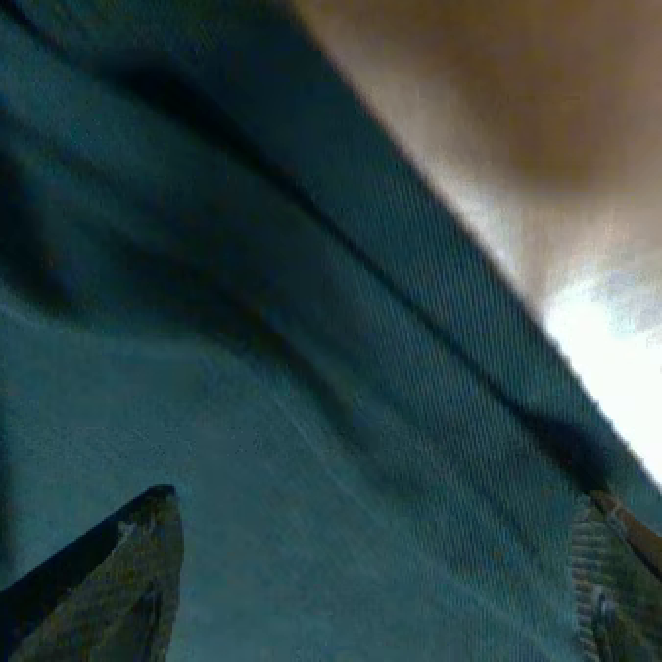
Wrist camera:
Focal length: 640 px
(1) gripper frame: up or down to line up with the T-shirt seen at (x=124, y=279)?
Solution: up
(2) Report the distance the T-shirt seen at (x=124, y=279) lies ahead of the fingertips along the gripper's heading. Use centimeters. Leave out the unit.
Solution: 4.0
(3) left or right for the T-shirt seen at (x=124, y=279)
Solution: left
